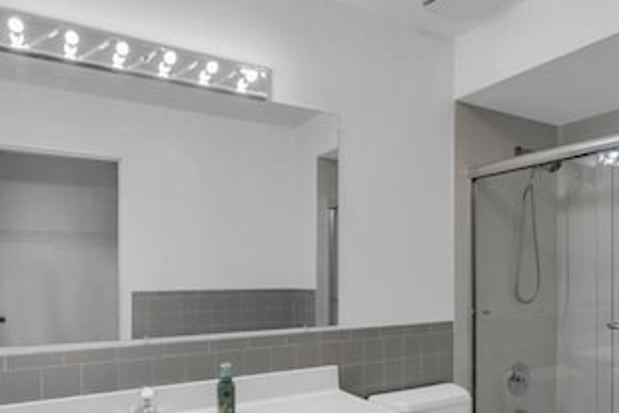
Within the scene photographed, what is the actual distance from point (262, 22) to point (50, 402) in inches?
62.6

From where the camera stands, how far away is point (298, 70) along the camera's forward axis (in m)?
2.26

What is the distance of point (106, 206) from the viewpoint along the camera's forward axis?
1.91 metres

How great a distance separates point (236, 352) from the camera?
1.97 metres

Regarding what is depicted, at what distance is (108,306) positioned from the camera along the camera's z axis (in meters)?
1.84

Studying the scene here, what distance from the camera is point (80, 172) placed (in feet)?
6.19

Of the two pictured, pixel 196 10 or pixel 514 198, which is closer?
pixel 196 10

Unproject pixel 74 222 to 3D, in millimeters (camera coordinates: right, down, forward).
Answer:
(-774, 74, 1866)

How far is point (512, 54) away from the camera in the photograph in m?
2.30

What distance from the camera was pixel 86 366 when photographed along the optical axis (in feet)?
5.77

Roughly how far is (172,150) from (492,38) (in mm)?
1530

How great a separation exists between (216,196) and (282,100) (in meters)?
0.49

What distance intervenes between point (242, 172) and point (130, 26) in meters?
0.61

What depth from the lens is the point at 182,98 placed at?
205 centimetres

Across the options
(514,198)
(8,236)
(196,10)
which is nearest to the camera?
(8,236)

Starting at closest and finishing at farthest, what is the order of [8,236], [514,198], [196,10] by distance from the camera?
[8,236] < [196,10] < [514,198]

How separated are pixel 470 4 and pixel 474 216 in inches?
39.4

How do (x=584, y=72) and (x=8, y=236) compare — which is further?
(x=584, y=72)

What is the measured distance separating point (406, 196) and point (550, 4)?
100 centimetres

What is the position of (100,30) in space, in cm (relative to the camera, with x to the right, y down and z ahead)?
(-68, -57, 195)

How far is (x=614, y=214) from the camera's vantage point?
2.59m

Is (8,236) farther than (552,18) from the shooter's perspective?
No

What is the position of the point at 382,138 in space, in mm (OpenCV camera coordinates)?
(357, -300, 2405)
